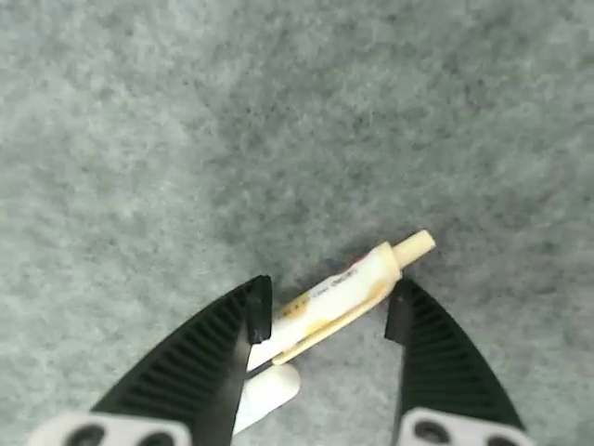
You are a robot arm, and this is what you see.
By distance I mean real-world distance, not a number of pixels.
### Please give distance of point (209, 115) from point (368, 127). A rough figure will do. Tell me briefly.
Roughly 4 centimeters.

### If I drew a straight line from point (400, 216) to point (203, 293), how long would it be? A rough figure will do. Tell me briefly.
Roughly 6 centimeters.

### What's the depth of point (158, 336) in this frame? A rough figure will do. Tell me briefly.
12 centimeters from the camera.

